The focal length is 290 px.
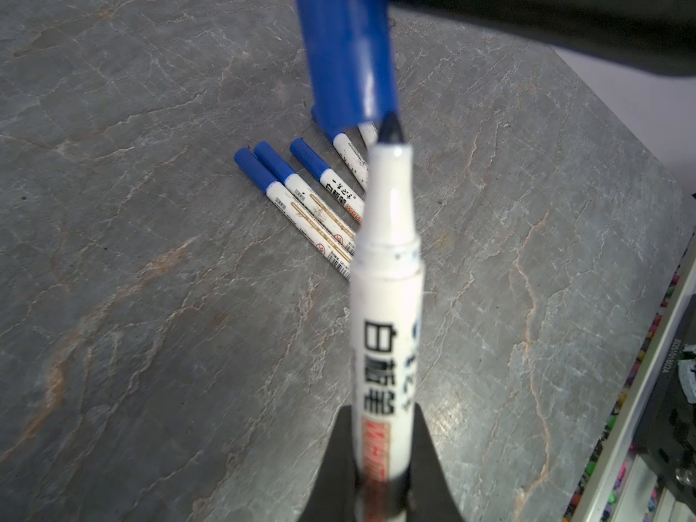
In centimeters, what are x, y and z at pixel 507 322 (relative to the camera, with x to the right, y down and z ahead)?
(13.2, 4.7, 23.2)

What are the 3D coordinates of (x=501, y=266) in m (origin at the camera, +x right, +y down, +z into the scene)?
(0.136, 0.004, 0.248)

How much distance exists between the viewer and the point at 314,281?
213mm

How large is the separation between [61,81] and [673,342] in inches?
21.86

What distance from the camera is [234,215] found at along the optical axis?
0.22 metres

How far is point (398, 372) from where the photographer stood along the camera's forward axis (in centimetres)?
5.5

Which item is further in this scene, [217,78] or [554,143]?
[554,143]

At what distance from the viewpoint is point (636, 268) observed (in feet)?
0.93

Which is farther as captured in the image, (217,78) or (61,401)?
(217,78)

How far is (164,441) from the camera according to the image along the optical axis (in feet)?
0.56

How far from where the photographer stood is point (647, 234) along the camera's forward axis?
0.993 ft

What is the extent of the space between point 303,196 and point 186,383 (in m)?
0.13

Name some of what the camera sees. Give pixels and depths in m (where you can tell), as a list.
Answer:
- blue pen cap [347, 63]
- uncapped white pen [386, 279]: 0.049 m

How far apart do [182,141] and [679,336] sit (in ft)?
1.55

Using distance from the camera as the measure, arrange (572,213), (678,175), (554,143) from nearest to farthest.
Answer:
(572,213)
(554,143)
(678,175)

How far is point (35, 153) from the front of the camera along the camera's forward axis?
20.6 centimetres

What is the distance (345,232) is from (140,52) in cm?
21.4

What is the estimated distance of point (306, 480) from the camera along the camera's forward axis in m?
0.17
